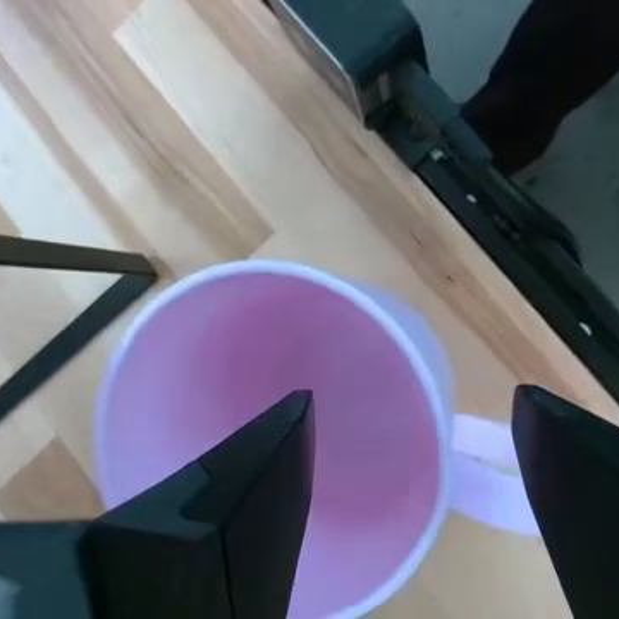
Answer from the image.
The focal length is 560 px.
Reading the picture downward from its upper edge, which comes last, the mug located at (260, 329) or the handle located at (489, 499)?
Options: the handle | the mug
the handle
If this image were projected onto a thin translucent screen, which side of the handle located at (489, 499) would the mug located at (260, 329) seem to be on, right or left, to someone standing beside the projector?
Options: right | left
left
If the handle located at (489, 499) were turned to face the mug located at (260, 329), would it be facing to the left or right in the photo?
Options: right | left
left
